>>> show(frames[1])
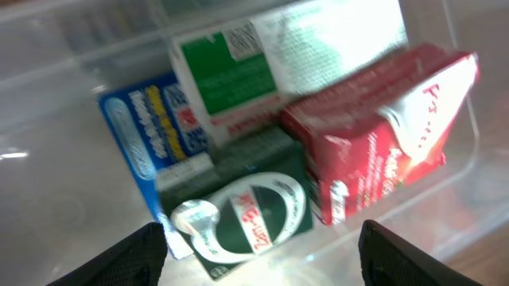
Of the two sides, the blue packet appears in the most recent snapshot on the left.
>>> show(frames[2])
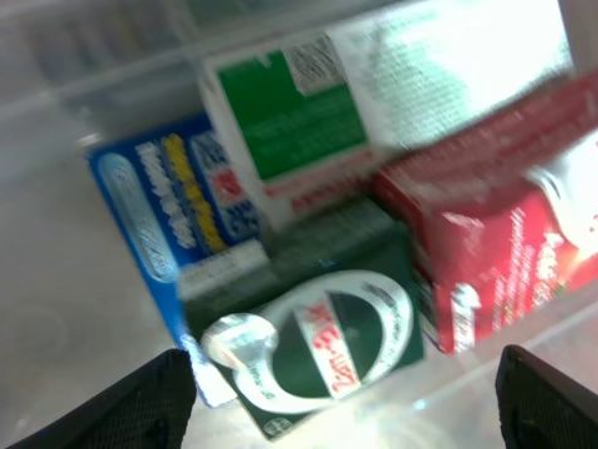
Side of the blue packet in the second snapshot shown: left.
